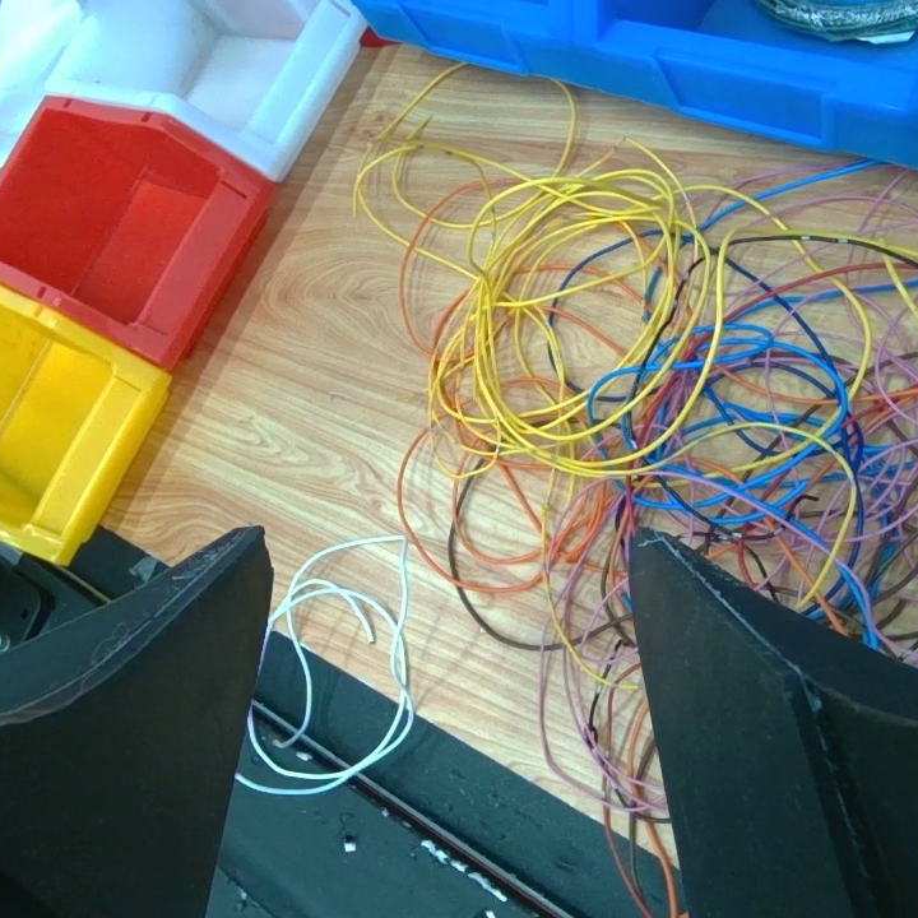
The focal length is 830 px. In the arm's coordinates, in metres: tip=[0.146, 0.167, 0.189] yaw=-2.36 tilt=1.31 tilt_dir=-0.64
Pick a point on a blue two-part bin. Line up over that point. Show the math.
Blue two-part bin: at (705, 59)
Going straight down, the gripper lands at: (684, 671)
Offset right in the image ≈ 0.045 m
Offset up in the image ≈ 0.219 m
Image right, in the arm's axes = (cos(yaw), sin(yaw)) = (cos(-2.36), sin(-2.36)) = (-0.710, -0.704)
Image up, in the arm's axes = (-sin(yaw), cos(yaw)) = (0.704, -0.710)
Move = offset right × image right + offset up × image up = 0.045 × (-0.710, -0.704) + 0.219 × (0.704, -0.710) = (0.122, -0.187) m
Goal = tip + move = (0.146, 0.167) + (0.122, -0.187) = (0.268, -0.020) m
Length of the move = √(0.122² + (-0.187)²) = 0.223 m
Lined up already (within 0.02 m)? 0.223 ≥ 0.02, so no
